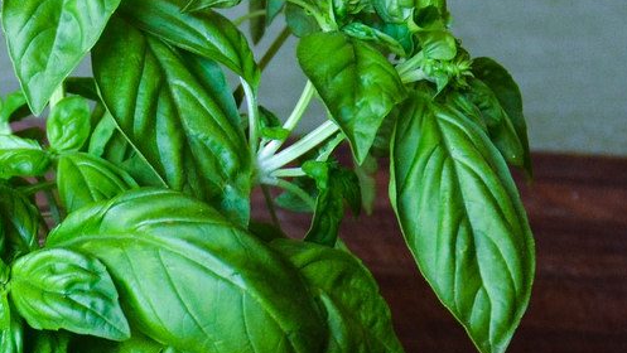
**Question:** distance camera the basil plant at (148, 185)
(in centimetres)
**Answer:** 47.7 cm.

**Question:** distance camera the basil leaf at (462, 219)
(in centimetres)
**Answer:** 44.9 cm.

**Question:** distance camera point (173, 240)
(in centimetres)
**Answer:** 43.7 cm.

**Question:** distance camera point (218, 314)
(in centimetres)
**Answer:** 43.4 cm.

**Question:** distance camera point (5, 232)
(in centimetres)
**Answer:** 46.5 cm.

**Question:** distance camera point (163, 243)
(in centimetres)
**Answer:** 43.8 cm.

